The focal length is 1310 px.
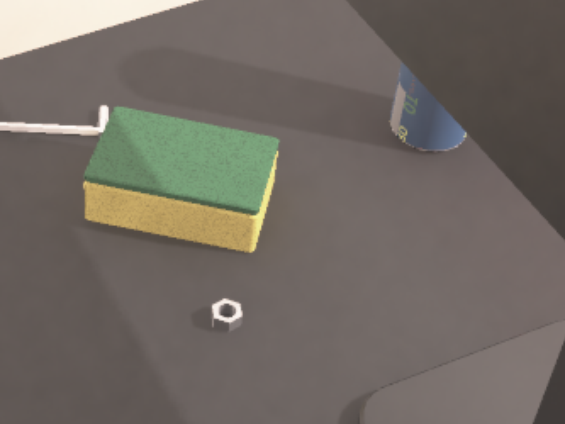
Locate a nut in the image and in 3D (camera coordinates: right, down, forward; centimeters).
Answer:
(226,321), at (-3.1, 6.2, 73.9)

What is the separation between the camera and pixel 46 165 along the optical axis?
2.721ft

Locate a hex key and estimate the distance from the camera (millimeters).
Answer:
(56, 128), 848 millimeters

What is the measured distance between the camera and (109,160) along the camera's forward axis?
0.78 meters

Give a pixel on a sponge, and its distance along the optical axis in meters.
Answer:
(180, 178), 0.777 meters

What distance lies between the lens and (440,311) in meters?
0.77

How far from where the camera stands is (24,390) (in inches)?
27.58

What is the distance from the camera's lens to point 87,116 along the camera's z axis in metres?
0.87

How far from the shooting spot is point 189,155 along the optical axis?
79.3 centimetres

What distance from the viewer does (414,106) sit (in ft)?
2.80
